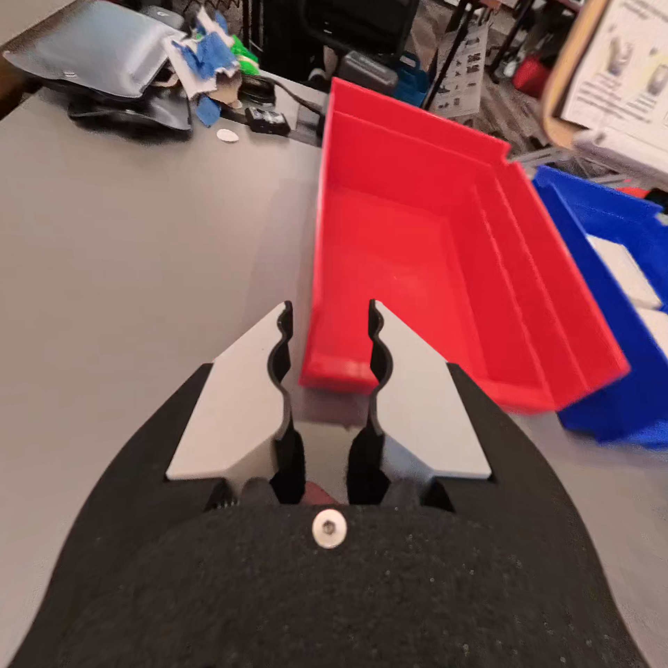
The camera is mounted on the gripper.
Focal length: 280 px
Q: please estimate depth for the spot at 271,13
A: Approximately 141.3 cm.
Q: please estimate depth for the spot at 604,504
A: Approximately 24.9 cm.
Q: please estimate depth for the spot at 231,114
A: Approximately 38.1 cm.
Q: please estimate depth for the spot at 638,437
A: Approximately 22.7 cm.
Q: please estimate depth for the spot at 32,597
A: Approximately 13.6 cm.
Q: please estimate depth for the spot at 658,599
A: Approximately 22.1 cm.
